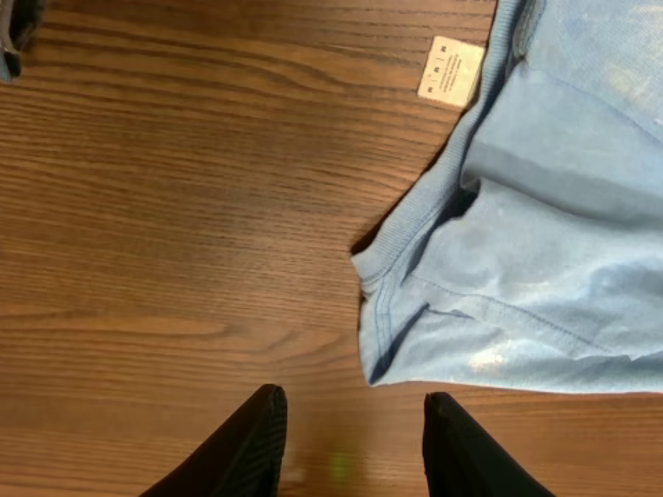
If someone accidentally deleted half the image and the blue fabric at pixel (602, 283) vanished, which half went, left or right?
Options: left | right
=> right
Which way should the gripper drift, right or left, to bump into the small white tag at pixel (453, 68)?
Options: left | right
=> right
